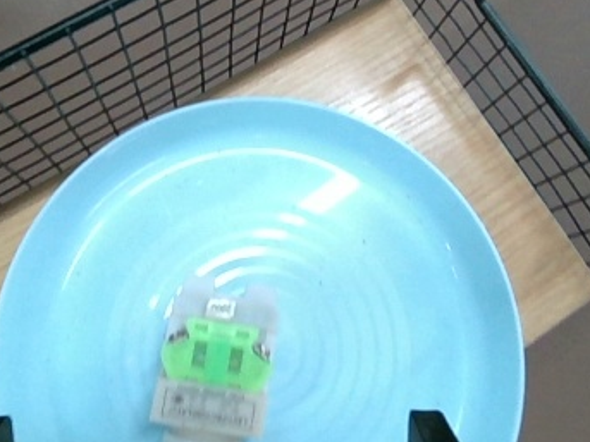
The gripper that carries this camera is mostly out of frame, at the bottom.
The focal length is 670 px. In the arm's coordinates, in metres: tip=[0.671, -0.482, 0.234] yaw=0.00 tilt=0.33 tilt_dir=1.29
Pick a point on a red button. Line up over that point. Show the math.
Red button: pixel (207, 396)
Spot straight below the gripper: (212, 406)
Error right in the image ≈ -0.001 m
Error up in the image ≈ 0.003 m
Image right, in the arm's axes = (cos(yaw), sin(yaw)) = (cos(0.00), sin(0.00)) = (1.000, 0.000)
Image up, in the arm's axes = (-sin(yaw), cos(yaw)) = (0.000, 1.000)
Move = error right * image right + error up * image up = -0.001 * (1.000, 0.000) + 0.003 * (0.000, 1.000) = (-0.001, 0.003) m
New position = tip + move = (0.671, -0.482) + (-0.001, 0.003) = (0.670, -0.479) m
Length of the move = sqrt((-0.001)^2 + 0.003^2) = 0.003 m
Lined up already (within 0.02 m)? 0.003 < 0.02, so yes
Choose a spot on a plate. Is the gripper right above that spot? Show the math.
Plate: pixel (391, 255)
Spot straight below the gripper: (212, 406)
Error right in the image ≈ 0.070 m
Error up in the image ≈ 0.051 m
Image right, in the arm's axes = (cos(yaw), sin(yaw)) = (cos(0.00), sin(0.00)) = (1.000, 0.000)
Image up, in the arm's axes = (-sin(yaw), cos(yaw)) = (0.000, 1.000)
Move = error right * image right + error up * image up = 0.070 * (1.000, 0.000) + 0.051 * (0.000, 1.000) = (0.070, 0.051) m
New position = tip + move = (0.671, -0.482) + (0.070, 0.051) = (0.741, -0.431) m
Length of the move = sqrt(0.070^2 + 0.051^2) = 0.087 m
Lined up (within 0.02 m)? 0.087 >= 0.02, so no
